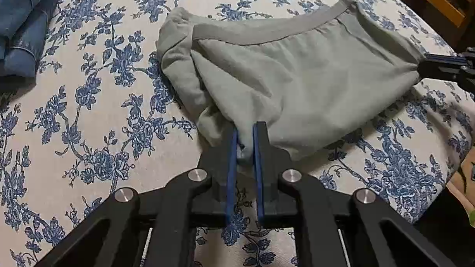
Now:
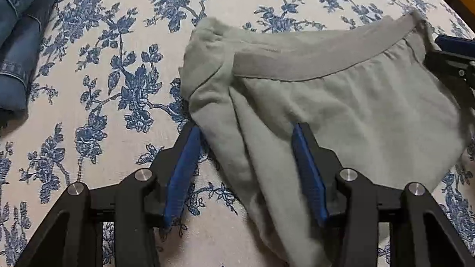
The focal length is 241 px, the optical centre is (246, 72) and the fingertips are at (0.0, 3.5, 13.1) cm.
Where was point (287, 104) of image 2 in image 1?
[232, 58]
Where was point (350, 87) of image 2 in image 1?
[282, 51]
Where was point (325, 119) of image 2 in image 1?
[261, 69]
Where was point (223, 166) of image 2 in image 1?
[184, 102]
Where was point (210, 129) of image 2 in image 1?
[175, 76]
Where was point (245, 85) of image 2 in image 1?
[200, 45]
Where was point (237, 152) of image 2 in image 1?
[194, 87]
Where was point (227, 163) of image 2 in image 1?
[186, 95]
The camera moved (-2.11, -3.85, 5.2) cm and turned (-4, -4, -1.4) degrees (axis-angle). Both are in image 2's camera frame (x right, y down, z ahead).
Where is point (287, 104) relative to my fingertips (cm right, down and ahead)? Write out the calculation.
In image 1: (232, 58)
Lens distortion: small
Without the rotation = (232, 58) rotated by (4, 4, 1.4) degrees = (249, 41)
Shift in y = 41 - 104 = -63 px
Pixels from centre = 41 - 72 = -31 px
Depth = (focal length * move down - pixels from centre * move ahead) / shift = (241 * (-3.85) - (-31) * 5.2) / (-63) = (-927.85 - (-161.2)) / (-63) = -766.65 / (-63) = 12.2 cm
Right of the camera = (x - centre x) * depth / focal length = (287 - 246) * 12.2 / 241 = 2.1 cm
Down from the camera = (y - centre y) * depth / focal length = (104 - 72) * 12.2 / 241 = 1.6 cm
From the fingertips = (right, down, depth) - fingertips = (2.1, 1.6, 12.2) - (0.0, 3.5, 13.1) = (2.1, -1.9, -0.9) cm
Between the fingers? no
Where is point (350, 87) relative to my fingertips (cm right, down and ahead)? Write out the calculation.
In image 1: (282, 51)
Lens distortion: too large to triangulate
Depth by eye ~ 13.8 cm
Right of the camera ~ 6.4 cm
Down from the camera ~ 1.0 cm
From the fingertips = (right, down, depth) - fingertips = (6.4, 1.0, 13.8) - (0.0, 3.5, 13.1) = (6.4, -2.5, 0.7) cm
Between the fingers? no
